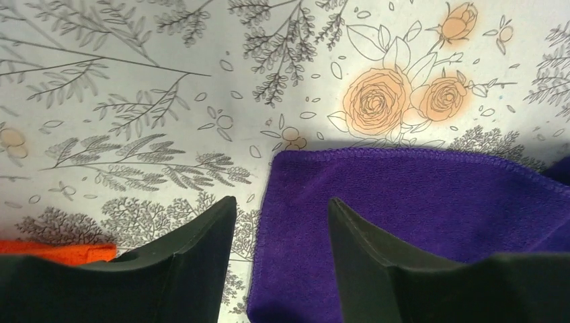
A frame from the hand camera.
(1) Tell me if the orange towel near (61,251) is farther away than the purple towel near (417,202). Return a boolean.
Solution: False
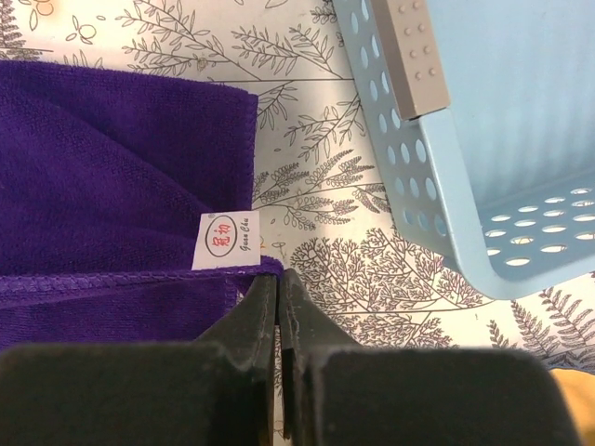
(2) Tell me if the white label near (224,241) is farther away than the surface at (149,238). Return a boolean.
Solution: False
